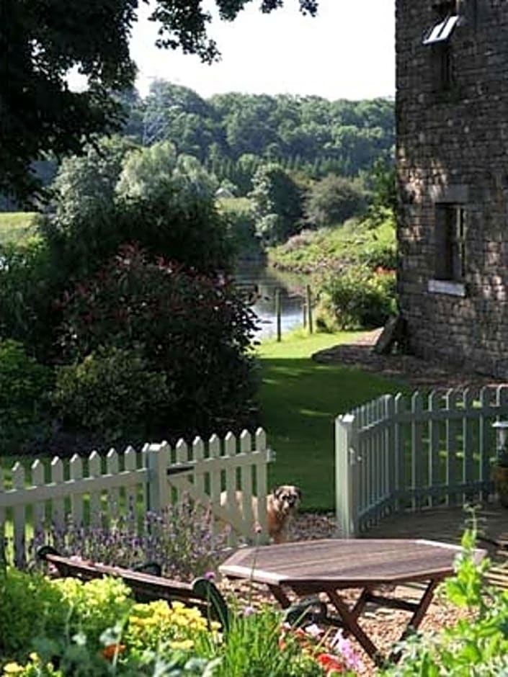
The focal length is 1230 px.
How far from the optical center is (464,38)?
19.4 m

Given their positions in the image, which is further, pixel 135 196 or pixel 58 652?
pixel 135 196

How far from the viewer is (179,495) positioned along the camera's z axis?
805cm

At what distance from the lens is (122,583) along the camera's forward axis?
529 centimetres

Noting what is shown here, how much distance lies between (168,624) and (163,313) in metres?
9.42

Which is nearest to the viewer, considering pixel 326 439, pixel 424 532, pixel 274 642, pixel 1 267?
pixel 274 642

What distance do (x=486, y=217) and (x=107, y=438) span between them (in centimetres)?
839

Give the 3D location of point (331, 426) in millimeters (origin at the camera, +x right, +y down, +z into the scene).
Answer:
(955, 1084, 15078)

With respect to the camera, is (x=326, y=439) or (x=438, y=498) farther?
(x=326, y=439)

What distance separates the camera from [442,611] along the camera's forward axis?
7539 millimetres

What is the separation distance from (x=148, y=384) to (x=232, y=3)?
9.55 meters

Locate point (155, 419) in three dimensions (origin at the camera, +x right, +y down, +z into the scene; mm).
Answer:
(-1103, 906, 13727)

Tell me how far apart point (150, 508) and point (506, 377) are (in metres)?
11.6

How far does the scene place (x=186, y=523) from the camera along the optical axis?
25.4 feet

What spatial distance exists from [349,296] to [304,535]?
19184 mm

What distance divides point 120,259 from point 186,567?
25.5ft

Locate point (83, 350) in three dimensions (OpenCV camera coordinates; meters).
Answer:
(-1.97, 0.14, 14.23)

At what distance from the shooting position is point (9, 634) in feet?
16.8

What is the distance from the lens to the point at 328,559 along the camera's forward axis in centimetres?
626

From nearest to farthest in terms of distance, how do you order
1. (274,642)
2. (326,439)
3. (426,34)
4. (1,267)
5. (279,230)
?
(274,642) < (326,439) < (1,267) < (426,34) < (279,230)

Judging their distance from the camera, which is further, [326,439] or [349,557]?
[326,439]

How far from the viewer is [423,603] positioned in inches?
244

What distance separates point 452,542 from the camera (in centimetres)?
934
